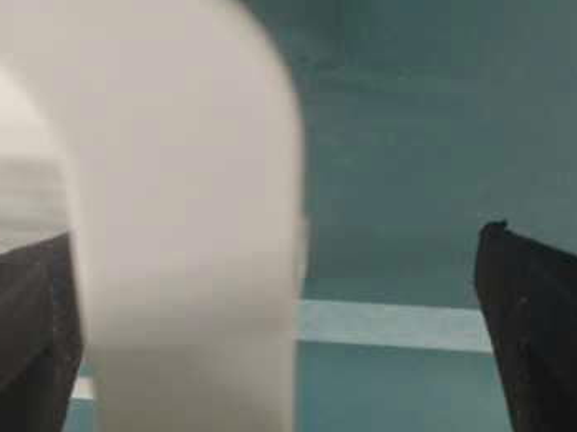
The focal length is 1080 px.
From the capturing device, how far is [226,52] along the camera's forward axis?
0.218 ft

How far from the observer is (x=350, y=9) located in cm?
19.1

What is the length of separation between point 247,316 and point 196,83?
0.02m

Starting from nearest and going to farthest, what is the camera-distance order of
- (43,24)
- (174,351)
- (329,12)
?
(43,24) → (174,351) → (329,12)

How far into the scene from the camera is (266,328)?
8.0cm

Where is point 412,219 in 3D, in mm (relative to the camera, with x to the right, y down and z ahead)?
(25, 1, 216)

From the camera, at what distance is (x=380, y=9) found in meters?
0.19

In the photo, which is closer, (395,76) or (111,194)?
(111,194)

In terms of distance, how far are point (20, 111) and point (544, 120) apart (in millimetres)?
99

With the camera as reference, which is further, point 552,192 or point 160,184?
point 552,192

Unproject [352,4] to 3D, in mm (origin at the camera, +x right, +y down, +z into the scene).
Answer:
(11, -37, 191)

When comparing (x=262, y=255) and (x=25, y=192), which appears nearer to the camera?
(x=262, y=255)

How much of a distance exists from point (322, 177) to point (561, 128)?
0.151 feet

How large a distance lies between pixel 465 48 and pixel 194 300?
0.385 feet

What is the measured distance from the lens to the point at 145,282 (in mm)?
90

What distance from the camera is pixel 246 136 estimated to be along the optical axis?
0.07 m

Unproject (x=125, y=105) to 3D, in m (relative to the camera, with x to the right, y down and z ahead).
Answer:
(-0.010, -0.007, 0.069)

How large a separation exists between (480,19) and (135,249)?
0.395 ft

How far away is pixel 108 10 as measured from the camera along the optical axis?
0.213ft

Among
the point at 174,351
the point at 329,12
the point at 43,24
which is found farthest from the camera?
the point at 329,12

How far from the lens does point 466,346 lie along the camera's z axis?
23.5 cm

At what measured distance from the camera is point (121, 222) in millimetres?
75

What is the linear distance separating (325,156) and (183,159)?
0.14 meters
